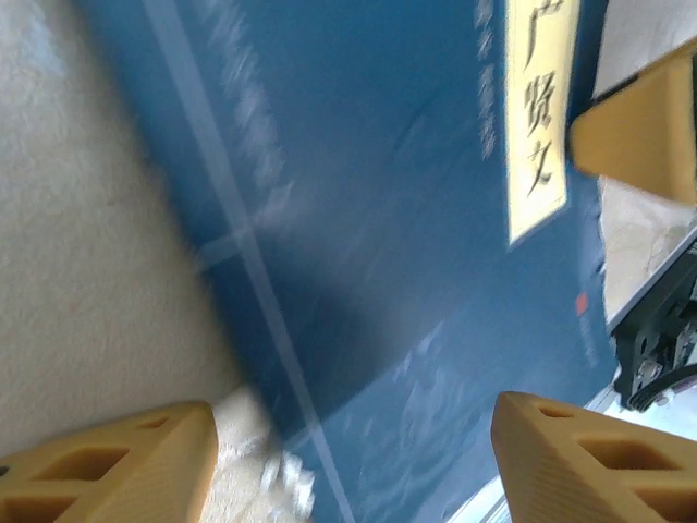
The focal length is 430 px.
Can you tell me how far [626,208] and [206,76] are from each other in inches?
7.43

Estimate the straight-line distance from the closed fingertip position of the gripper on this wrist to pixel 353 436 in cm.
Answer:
2.4

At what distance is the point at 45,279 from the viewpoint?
2.60 inches

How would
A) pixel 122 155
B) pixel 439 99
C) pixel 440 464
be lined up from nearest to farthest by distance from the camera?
pixel 122 155
pixel 439 99
pixel 440 464

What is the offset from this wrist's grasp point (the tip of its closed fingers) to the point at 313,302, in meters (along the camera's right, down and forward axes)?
(-0.009, -0.026, -0.001)

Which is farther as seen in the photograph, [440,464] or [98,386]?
[440,464]

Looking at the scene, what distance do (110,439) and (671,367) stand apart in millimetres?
294

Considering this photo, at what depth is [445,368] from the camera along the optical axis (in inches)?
4.91

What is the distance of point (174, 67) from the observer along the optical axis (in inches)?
2.59

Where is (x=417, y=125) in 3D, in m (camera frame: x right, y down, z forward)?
(0.016, -0.030, 0.093)

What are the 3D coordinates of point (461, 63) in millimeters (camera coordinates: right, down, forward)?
(26, -44, 94)

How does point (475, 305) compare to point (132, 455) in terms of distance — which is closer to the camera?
point (132, 455)

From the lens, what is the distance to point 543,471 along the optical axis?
0.070 metres

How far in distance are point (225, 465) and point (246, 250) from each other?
0.052 meters

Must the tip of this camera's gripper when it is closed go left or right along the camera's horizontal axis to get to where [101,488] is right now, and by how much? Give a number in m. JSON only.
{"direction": "left", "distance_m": 0.036}

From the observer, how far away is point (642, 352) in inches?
9.18

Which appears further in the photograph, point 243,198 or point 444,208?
point 444,208

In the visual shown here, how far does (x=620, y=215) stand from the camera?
18.4cm

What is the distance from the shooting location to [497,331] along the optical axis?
0.133 metres

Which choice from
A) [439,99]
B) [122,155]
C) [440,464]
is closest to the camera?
[122,155]

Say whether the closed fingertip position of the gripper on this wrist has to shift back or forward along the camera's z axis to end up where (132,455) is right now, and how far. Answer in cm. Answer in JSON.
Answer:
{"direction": "back", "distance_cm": 2.5}

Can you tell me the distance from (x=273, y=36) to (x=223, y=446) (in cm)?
8.4

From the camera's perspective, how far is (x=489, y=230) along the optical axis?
4.59 inches

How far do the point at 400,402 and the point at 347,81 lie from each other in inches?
3.31

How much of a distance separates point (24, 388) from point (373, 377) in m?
0.072

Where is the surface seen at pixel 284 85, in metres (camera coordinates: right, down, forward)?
(-0.011, -0.031, 0.075)

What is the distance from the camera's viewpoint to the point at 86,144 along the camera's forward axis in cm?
6.4
